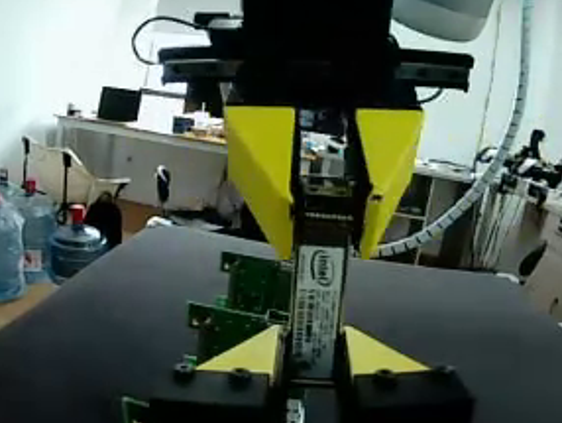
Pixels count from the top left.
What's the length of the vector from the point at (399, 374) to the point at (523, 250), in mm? 2396 millimetres
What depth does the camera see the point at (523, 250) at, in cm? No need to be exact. 205 centimetres
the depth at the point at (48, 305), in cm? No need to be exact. 41 centimetres
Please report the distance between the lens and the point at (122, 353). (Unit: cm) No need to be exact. 37 centimetres
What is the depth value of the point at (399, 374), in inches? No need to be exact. 3 inches
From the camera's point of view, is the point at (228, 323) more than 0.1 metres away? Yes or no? yes
